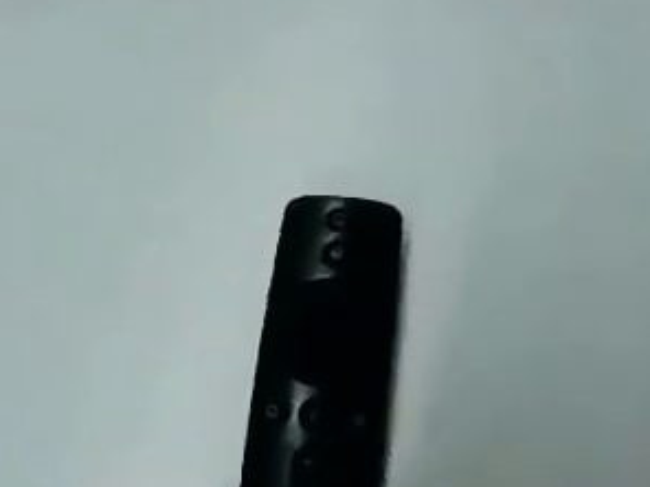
Please give distance of the spot at x=385, y=400 from the spot at x=446, y=20. Give it in centimeters. Answer: 18
Looking at this photo, what's the depth of the spot at x=308, y=44 (centimeters)? Answer: 19
Work out which of the spot at x=284, y=137 and the spot at x=172, y=343 is closer to the camera. Answer: spot at x=172, y=343
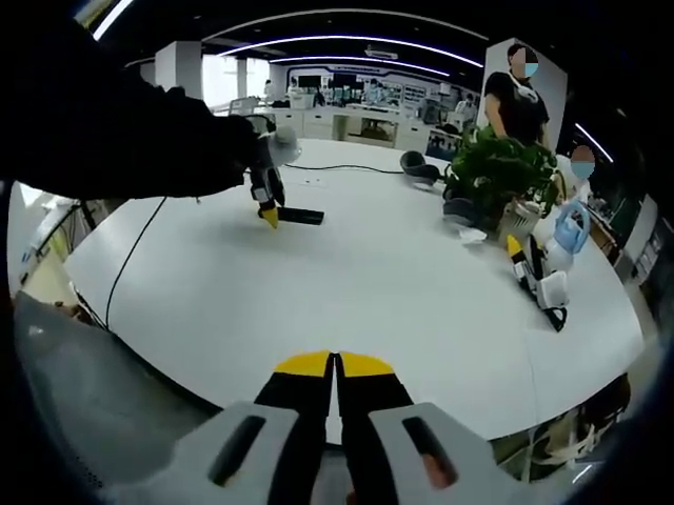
Please give distance of the spot at x=309, y=117 from the spot at x=420, y=222. Give it in centimeters. Answer: 258
Looking at this photo, what's the depth of the spot at x=439, y=378 (centimeters)? Answer: 23
Work out which of the spot at x=401, y=321 and the spot at x=308, y=88 is closer to the camera. Answer: spot at x=401, y=321
